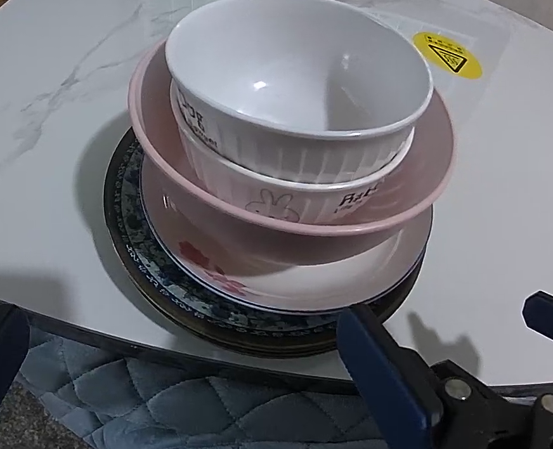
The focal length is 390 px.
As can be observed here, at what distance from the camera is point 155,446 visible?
0.295 meters

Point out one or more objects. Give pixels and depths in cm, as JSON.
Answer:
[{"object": "rabbit drawing", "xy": [271, 203], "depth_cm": 14.9}]

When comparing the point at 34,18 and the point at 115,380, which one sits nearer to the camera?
the point at 115,380

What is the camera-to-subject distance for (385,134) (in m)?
0.128

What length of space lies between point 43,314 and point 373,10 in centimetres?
51.3

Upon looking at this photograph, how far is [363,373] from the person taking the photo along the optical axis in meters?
0.102

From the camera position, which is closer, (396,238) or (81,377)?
(396,238)

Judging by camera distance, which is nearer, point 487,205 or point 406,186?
point 406,186

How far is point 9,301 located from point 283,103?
198mm

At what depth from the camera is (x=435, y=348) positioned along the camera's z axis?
0.730ft

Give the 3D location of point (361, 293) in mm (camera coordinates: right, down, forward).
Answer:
(43, 34, 188)

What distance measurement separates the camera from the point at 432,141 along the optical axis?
0.174 m

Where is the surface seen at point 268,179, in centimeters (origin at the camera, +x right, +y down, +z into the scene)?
(-0.3, -1.6, 14.1)

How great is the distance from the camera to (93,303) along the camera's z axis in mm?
201

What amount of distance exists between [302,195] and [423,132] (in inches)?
3.25

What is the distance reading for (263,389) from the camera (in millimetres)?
248

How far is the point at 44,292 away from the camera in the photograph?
0.648 ft

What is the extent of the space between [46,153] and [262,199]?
20.1 cm
